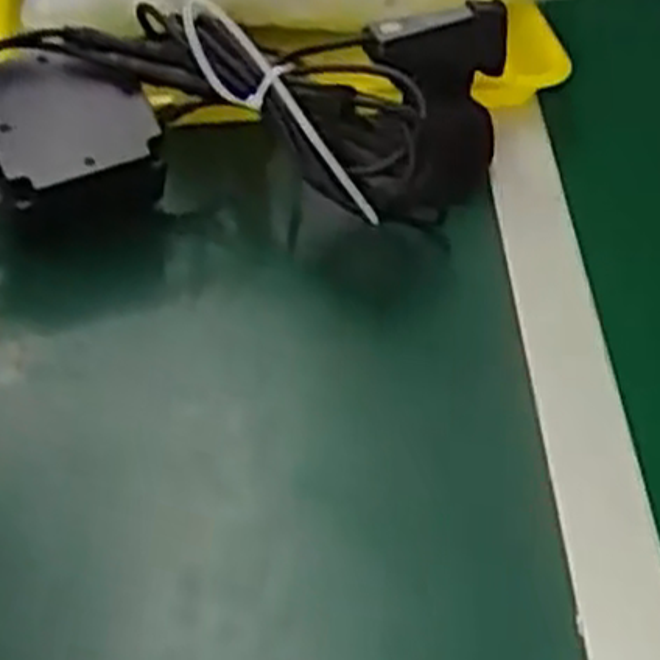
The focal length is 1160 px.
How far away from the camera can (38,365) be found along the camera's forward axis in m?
0.543

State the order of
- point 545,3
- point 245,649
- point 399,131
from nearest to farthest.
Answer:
point 245,649, point 399,131, point 545,3

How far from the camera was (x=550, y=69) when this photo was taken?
0.682m

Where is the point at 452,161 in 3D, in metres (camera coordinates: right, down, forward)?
(0.065, -0.091, 0.620)

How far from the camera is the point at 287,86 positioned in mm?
596

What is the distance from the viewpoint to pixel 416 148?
1.877 feet

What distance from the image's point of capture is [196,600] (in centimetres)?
44.8

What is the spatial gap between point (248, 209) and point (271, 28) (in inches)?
5.50

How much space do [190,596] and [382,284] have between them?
0.673 feet

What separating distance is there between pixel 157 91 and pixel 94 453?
20.5 cm

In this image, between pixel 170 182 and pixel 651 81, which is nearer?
pixel 170 182

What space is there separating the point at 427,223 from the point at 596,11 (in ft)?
0.816

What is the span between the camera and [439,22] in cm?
63.5

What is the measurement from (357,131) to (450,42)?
9.6cm

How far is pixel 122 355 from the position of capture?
21.77 inches

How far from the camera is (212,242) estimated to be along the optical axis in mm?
607

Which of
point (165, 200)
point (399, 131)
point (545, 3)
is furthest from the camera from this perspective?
point (545, 3)

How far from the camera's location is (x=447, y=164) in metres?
0.609

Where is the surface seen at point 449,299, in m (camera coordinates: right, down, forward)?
(0.060, -0.015, 0.586)

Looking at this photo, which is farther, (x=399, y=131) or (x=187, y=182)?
(x=187, y=182)

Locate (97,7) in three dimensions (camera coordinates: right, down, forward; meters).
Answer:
(-0.129, -0.180, 0.653)

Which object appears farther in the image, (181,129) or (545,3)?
(545,3)

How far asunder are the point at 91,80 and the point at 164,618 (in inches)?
10.93
